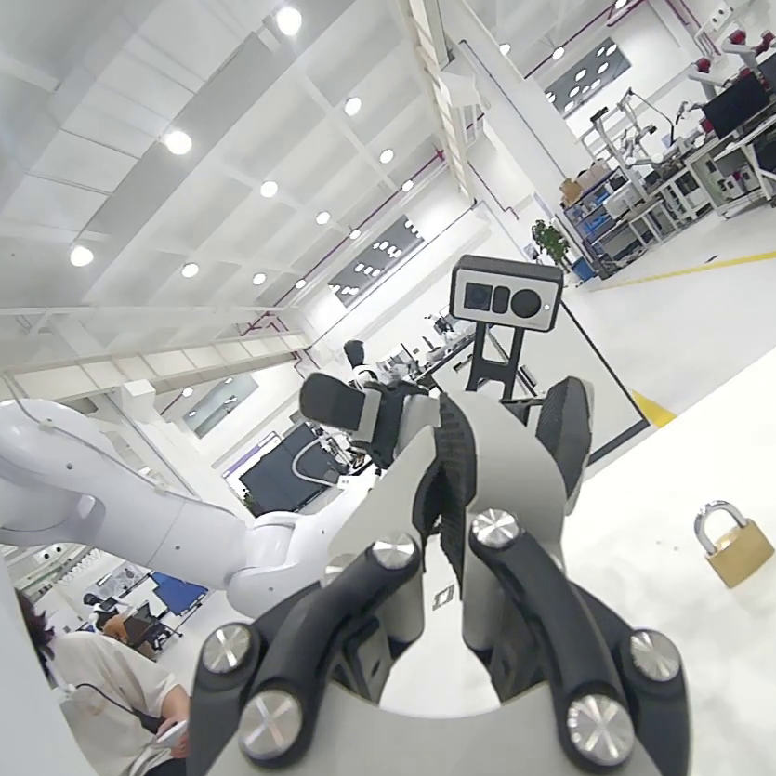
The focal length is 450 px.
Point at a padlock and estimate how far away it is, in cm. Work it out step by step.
Pixel: (736, 557)
Opposite edges: (706, 556), (753, 521)
Span in the image = sqrt((753 - 706)^2 + (556 - 521)^2) = 59 px
Actual span ≈ 4.3 cm
Depth = focal length * actual span / span in the image = 450 * 4.3 / 59 = 32.8 cm
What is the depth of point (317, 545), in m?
0.46
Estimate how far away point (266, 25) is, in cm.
310.8
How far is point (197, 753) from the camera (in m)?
0.06
